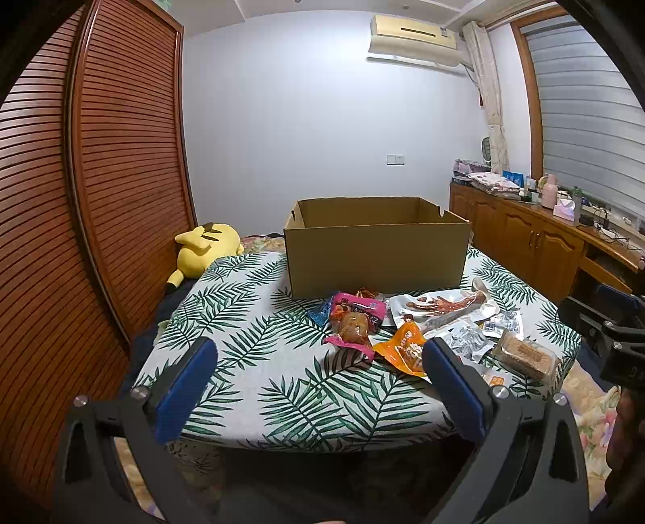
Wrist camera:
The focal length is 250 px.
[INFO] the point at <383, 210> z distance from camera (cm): 57.4
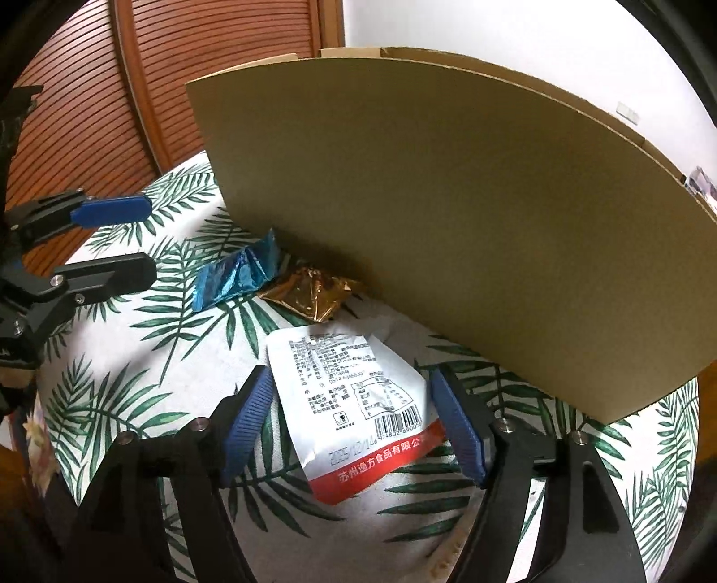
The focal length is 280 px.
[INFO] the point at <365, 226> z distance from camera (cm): 11.5
